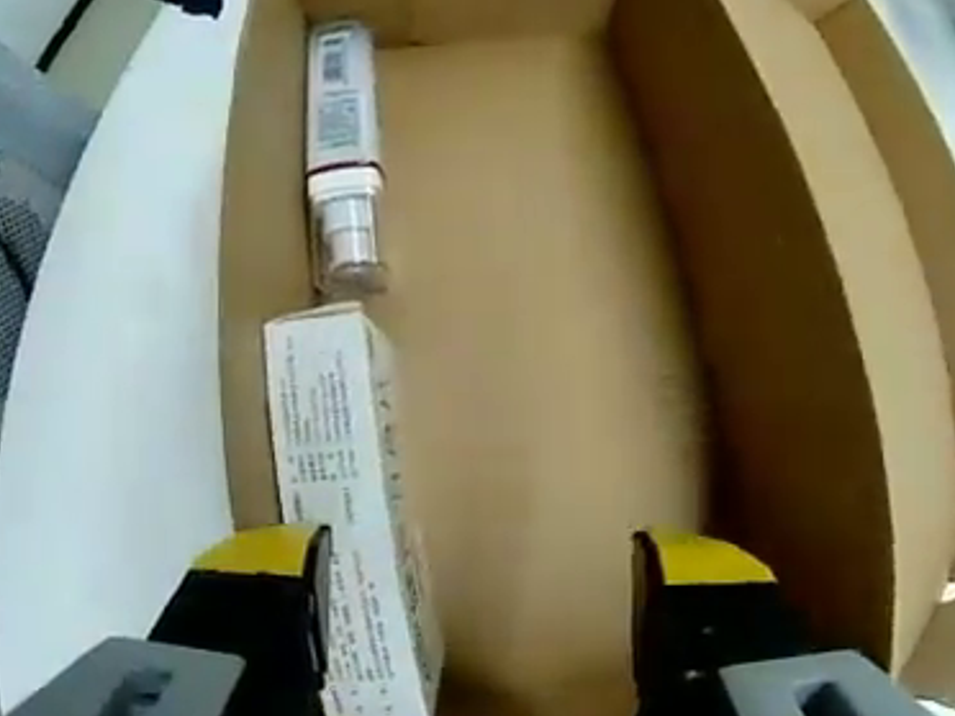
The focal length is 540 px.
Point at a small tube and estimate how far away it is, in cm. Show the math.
Position in the image: (340, 147)
Endpoints: (305, 161), (377, 157)
Span in the image = sqrt((377 - 305)^2 + (161 - 157)^2) = 72 px
Real span: about 2.7 cm
Depth = focal length * real span / span in the image = 540 * 2.7 / 72 = 20.2 cm
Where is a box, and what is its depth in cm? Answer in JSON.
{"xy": [694, 298], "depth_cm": 20.3}
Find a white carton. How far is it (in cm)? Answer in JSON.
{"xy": [329, 363], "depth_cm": 13.5}
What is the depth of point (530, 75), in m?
0.243
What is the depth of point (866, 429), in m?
0.114
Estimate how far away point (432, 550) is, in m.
0.174
